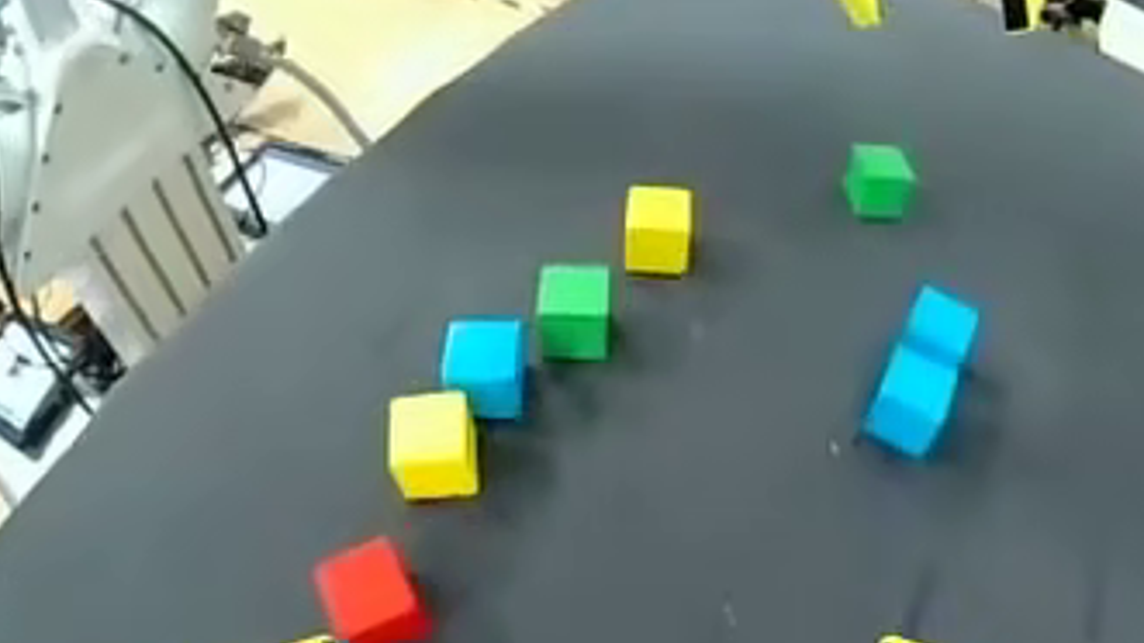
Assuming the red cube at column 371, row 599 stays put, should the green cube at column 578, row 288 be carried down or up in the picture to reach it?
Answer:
Down
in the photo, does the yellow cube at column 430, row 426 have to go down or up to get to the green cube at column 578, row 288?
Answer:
Up
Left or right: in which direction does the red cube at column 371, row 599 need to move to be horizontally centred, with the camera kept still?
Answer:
Right
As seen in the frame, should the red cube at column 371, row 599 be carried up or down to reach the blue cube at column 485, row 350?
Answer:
Up
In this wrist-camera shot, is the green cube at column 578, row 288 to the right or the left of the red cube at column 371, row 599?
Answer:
Right
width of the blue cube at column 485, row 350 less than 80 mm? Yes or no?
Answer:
Yes
